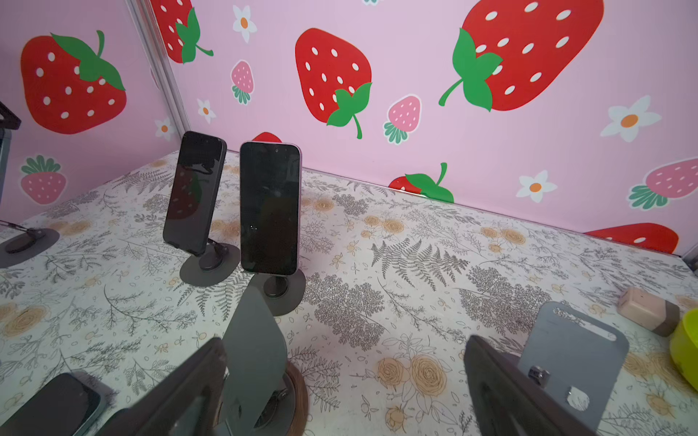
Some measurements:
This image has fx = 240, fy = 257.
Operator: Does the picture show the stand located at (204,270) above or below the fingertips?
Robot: Above
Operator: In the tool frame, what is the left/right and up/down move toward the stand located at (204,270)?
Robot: 208 mm to the left, 153 mm down
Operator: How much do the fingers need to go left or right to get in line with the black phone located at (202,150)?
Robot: 184 mm to the left
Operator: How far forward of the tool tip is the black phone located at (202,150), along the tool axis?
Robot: About 262 mm
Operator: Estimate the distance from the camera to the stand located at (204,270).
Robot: About 371 mm
